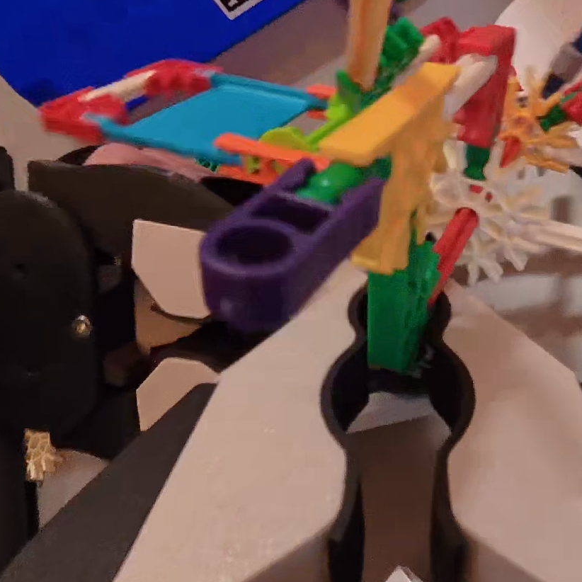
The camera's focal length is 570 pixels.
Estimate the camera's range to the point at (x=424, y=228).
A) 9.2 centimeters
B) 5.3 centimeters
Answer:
A) 9.2 centimeters
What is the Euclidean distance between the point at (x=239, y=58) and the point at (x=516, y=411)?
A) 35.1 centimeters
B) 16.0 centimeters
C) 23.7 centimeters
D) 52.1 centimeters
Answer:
A) 35.1 centimeters
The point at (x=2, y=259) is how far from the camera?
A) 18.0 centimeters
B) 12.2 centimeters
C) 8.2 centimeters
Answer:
A) 18.0 centimeters
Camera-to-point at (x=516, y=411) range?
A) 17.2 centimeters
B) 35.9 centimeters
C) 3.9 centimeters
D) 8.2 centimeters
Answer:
D) 8.2 centimeters
